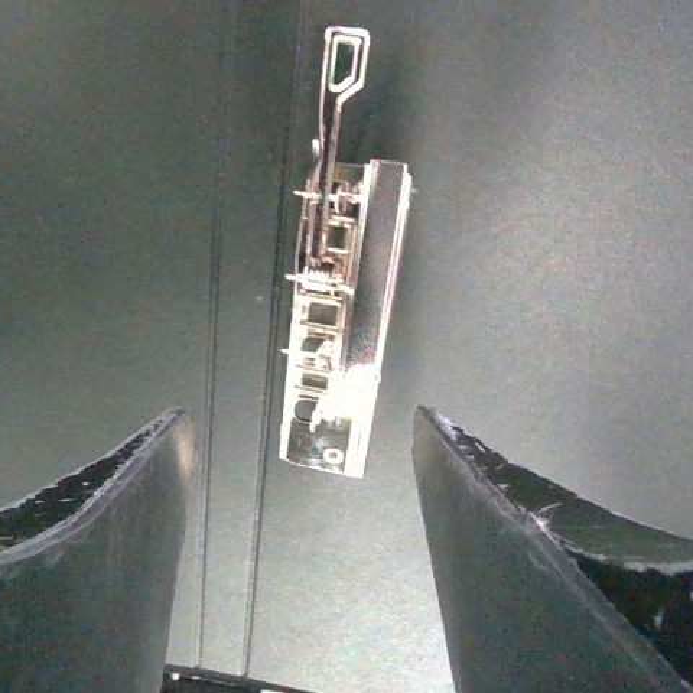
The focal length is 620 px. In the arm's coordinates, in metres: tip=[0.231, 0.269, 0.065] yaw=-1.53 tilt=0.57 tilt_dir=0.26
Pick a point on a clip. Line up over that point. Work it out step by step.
Clip: pixel (345, 318)
Where the gripper would land: (325, 356)
Offset right in the image ≈ 0.007 m
Offset up in the image ≈ 0.013 m
Image right, in the arm's axes = (cos(yaw), sin(yaw)) = (cos(-1.53), sin(-1.53)) = (0.041, -0.999)
Image up, in the arm's axes = (-sin(yaw), cos(yaw)) = (0.999, 0.041)
Move = offset right · image right + offset up · image up = 0.007 · (0.041, -0.999) + 0.013 · (0.999, 0.041) = (0.013, -0.006) m
New position = tip + move = (0.231, 0.269) + (0.013, -0.006) = (0.244, 0.263) m
Distance to move = √(0.013² + (-0.006)²) = 0.014 m
Lined up before moving (within 0.02 m)? 0.014 < 0.02, so yes
